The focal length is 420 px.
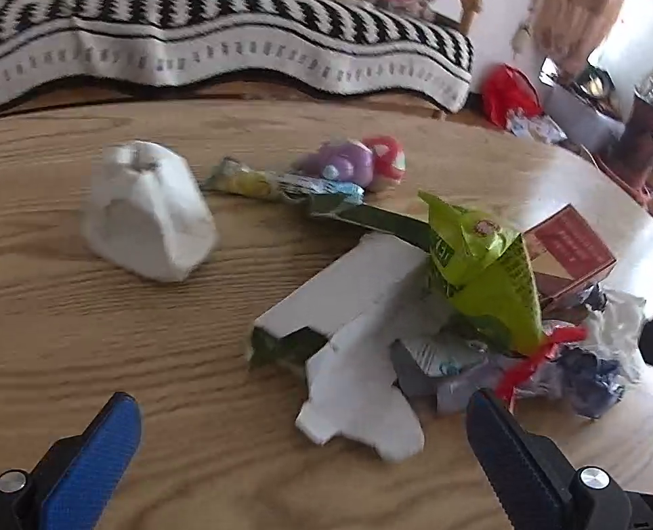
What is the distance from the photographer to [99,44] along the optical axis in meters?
0.641

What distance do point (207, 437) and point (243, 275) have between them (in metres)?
0.097

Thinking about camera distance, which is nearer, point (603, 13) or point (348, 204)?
point (348, 204)

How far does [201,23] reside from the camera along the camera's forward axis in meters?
0.723

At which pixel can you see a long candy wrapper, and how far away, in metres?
(271,182), 0.269 metres

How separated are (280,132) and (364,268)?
0.208 meters

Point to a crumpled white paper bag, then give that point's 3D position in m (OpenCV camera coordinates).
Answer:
(149,219), at (-0.086, -0.023, 0.189)

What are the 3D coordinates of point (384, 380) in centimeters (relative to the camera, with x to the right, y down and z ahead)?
(2.7, 5.3, 18.5)

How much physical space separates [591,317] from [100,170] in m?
0.321

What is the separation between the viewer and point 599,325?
245mm

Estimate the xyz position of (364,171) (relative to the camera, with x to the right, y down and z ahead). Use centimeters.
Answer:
(2.7, -6.5, 28.3)

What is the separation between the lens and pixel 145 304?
19.7 cm

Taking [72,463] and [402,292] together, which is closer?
[72,463]

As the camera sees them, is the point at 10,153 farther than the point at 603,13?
No

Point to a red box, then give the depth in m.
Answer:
(572, 246), 0.244 m

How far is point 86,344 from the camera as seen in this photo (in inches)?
6.70

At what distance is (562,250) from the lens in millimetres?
245

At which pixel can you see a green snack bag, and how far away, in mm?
(488, 267), 177 mm

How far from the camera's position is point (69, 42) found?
610 mm

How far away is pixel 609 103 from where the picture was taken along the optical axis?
2.164 m

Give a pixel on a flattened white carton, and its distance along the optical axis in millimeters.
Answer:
(352, 327), 180 millimeters

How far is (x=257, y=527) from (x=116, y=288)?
139 mm
